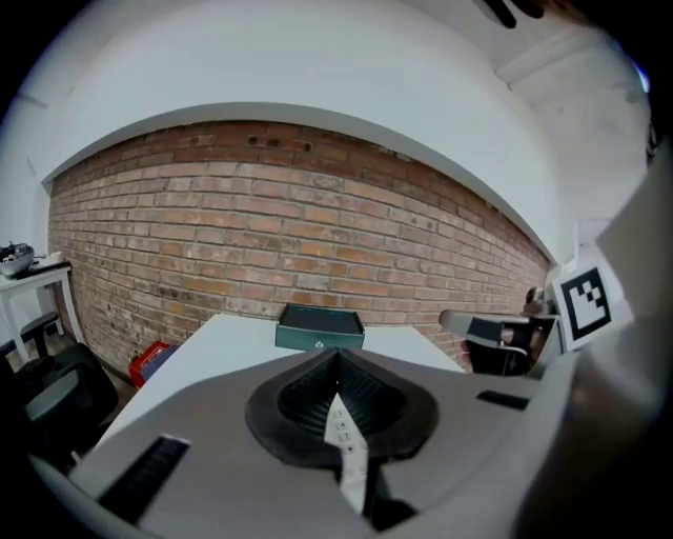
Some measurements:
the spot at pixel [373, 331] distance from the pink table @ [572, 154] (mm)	No pink table in view.
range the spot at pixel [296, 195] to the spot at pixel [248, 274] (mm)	311
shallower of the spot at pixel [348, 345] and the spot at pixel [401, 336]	spot at pixel [348, 345]
